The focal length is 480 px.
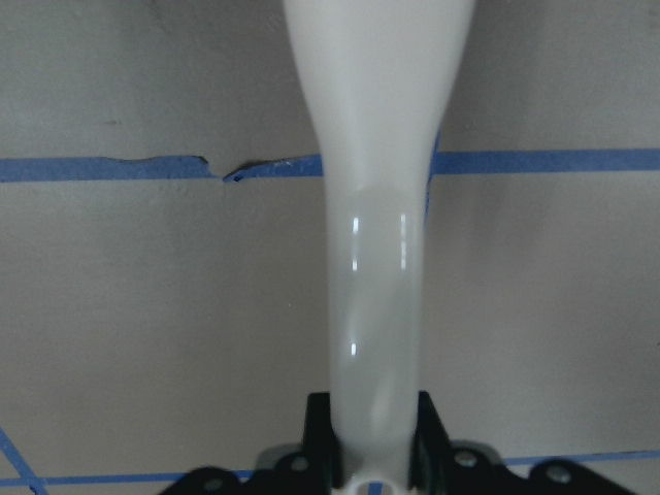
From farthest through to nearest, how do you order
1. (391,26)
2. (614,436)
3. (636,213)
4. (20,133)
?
(614,436)
(636,213)
(20,133)
(391,26)

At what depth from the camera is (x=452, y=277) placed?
22.6 cm

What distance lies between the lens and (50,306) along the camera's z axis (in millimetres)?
226

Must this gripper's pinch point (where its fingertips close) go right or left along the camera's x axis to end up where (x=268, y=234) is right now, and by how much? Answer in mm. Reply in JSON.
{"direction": "left", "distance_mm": 39}

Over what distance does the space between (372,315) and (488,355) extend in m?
0.170

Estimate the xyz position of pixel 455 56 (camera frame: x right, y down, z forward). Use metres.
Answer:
(0.027, -0.043, 0.106)

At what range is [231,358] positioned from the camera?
255 millimetres

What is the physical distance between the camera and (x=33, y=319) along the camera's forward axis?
0.231m

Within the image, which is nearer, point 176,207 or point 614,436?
point 176,207

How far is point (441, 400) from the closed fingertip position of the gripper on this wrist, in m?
0.141

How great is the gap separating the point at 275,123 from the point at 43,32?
7.9cm

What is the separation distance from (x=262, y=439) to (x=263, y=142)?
0.205 meters

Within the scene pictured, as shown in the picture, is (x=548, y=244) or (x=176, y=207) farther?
(x=548, y=244)

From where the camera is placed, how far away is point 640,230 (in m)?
0.214

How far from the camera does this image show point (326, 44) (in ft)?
0.328

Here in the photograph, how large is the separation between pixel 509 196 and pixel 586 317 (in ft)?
0.310

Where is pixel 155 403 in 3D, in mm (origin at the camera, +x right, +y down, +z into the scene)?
(-102, 89, 276)

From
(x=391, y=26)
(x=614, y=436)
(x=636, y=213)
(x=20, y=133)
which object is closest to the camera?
(x=391, y=26)

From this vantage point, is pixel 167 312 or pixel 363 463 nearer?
pixel 363 463

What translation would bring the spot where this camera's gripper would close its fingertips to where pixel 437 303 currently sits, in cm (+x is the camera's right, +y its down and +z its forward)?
(4.0, -3.1, 7.6)

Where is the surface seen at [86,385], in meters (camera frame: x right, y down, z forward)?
(-0.135, 0.075, 0.263)

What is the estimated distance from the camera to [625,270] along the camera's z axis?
229 millimetres

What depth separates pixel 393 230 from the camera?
0.111 metres

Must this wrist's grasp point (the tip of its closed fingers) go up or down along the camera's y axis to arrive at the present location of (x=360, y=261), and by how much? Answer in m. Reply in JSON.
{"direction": "up", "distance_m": 0.055}

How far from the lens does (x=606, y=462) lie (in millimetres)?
342

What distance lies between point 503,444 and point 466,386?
77 millimetres

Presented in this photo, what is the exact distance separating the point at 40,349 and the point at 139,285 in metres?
0.073
